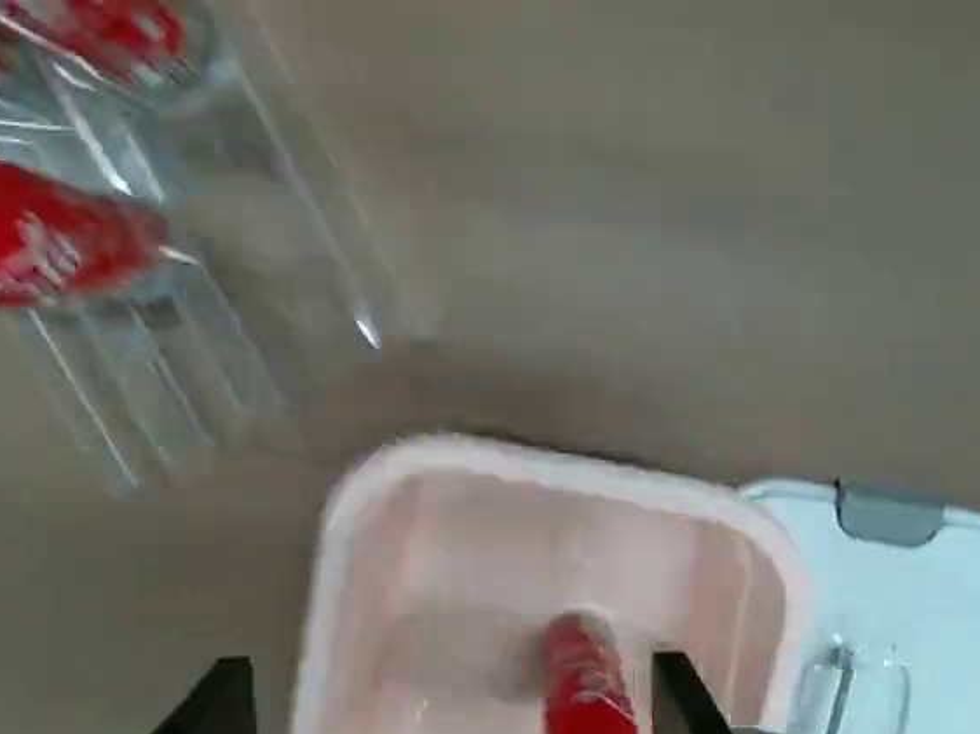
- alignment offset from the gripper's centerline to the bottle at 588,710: right: 5.7 cm / down: 12.3 cm
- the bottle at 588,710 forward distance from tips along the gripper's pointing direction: 19.1 cm
